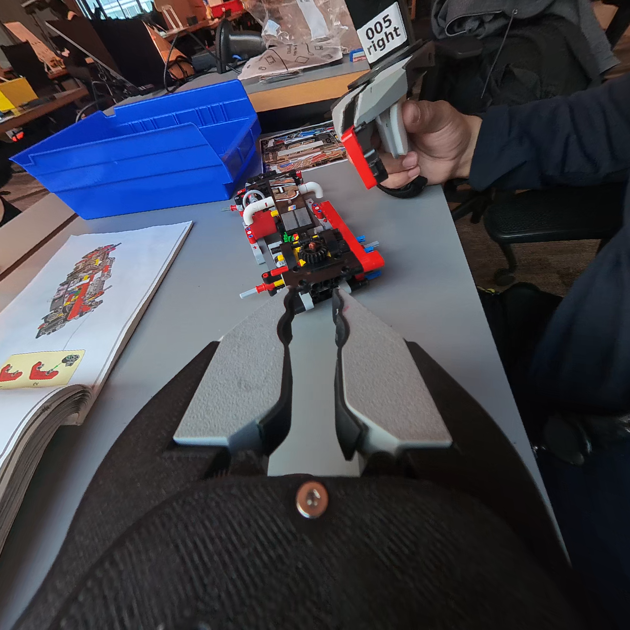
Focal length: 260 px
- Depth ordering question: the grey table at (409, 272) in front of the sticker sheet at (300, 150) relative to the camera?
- Yes
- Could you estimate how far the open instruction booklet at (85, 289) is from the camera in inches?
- Around 12.1 inches
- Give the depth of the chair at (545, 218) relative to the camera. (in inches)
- Around 11.9 inches
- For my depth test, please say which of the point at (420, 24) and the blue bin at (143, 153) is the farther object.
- The point at (420, 24)
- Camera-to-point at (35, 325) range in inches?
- Around 10.9 inches
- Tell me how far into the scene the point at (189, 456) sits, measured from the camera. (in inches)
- Around 2.4 inches
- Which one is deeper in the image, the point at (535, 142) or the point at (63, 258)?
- The point at (63, 258)
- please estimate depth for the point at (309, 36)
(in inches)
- Around 22.4 inches
